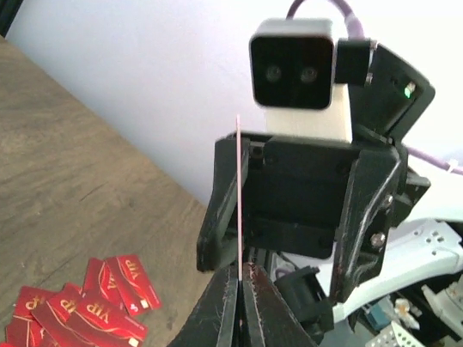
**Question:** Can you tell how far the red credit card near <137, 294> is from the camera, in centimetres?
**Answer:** Approximately 43.7 centimetres.

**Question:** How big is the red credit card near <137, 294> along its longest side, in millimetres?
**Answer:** Probably 81 millimetres.

